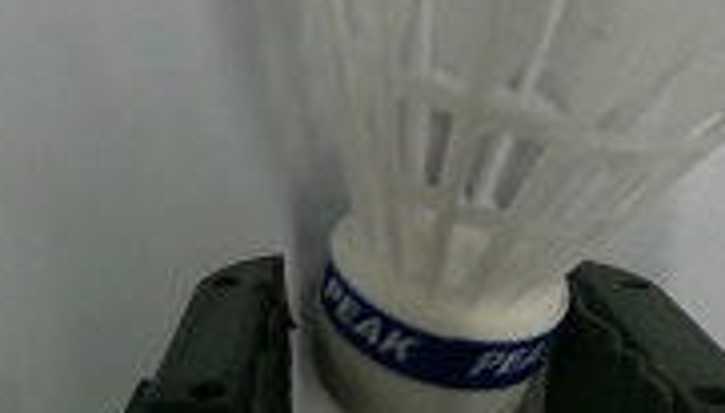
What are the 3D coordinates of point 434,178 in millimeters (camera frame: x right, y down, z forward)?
(6, -2, 74)

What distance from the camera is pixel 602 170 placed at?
0.233 feet

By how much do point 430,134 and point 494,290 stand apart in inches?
0.58

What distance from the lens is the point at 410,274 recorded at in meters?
0.076

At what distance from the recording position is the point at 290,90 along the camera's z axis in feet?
0.343

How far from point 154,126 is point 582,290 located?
0.054m

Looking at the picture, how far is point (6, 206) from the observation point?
0.110 m

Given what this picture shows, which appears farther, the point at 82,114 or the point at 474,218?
the point at 82,114

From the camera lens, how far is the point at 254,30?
103 millimetres

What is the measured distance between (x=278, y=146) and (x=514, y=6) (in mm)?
46

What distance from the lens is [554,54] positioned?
6.7cm

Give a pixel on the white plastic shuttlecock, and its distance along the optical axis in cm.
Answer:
(534, 78), 6.8 cm

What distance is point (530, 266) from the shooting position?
7.5 centimetres

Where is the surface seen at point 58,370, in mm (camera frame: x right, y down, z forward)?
(-41, 22, 115)

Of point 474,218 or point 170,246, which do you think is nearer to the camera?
point 474,218

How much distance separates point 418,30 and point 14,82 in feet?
0.198

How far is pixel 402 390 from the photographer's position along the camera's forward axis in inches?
3.10
